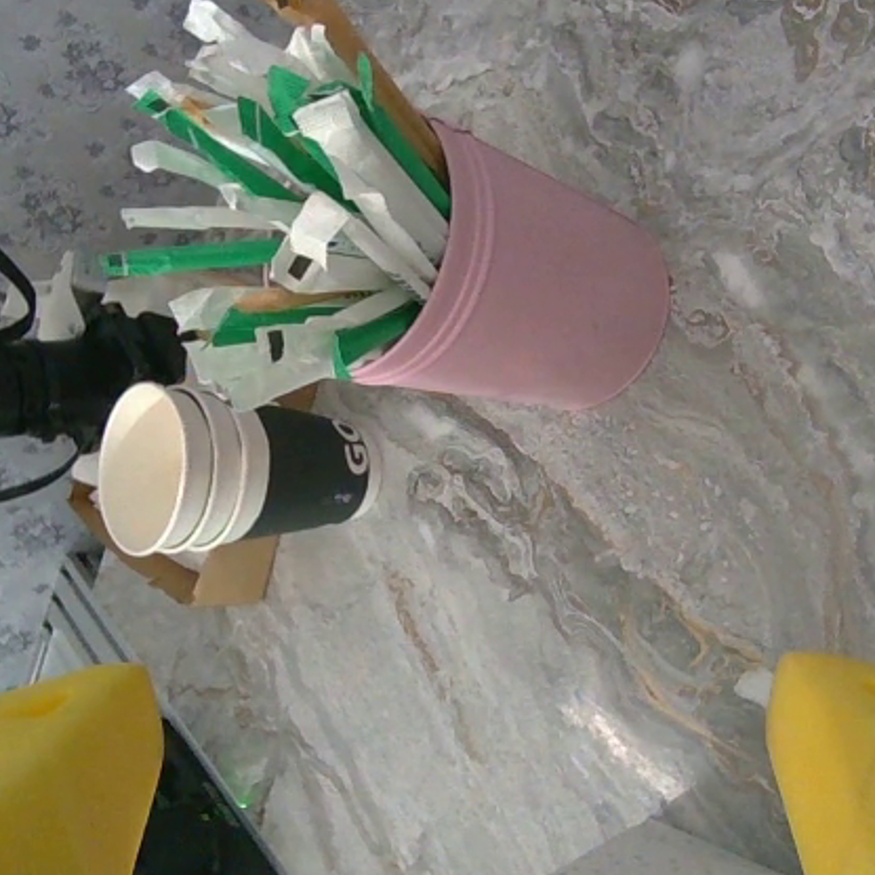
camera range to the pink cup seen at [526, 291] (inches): 12.2
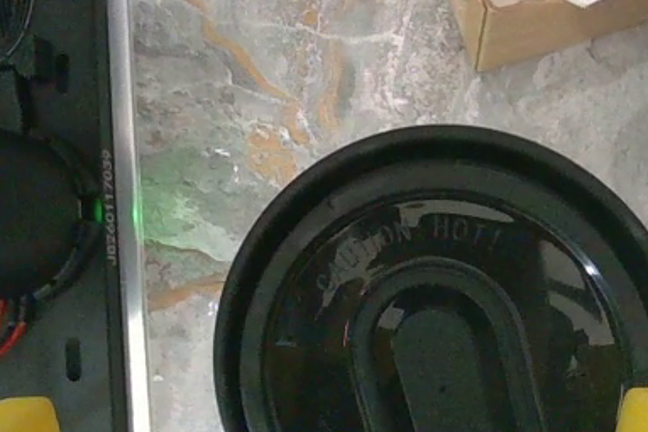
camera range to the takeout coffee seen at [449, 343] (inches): 4.5
